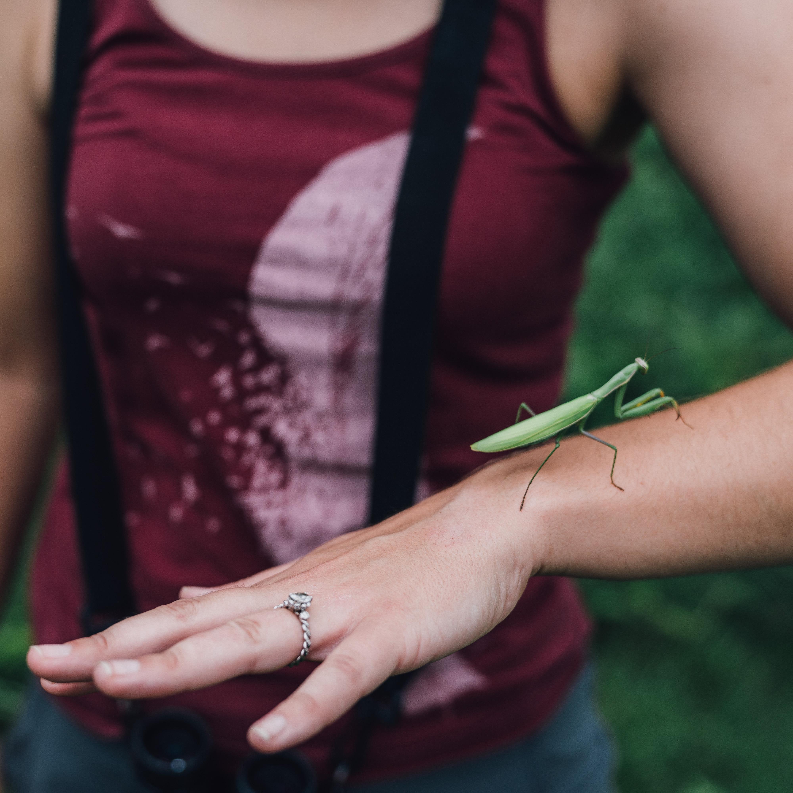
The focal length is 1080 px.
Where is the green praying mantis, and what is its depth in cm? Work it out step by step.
Location: (579, 418)
Endpoints: (474, 450), (660, 389)
Apparent span = sqrt((660 - 474)^2 + (450 - 389)^2) = 196 px
True span ≈ 7.2 cm
Distance from the camera = focal length * true span / apparent span = 1080 * 7.2 / 196 = 39.7 cm
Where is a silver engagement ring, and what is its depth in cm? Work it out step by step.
Location: (303, 616)
Endpoints: (297, 592), (304, 658)
Apparent span = sqrt((304 - 297)^2 + (658 - 592)^2) = 66 px
True span ≈ 1.8 cm
Distance from the camera = focal length * true span / apparent span = 1080 * 1.8 / 66 = 29.5 cm
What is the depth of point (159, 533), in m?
0.460
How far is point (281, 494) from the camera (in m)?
0.443
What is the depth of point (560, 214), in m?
0.415
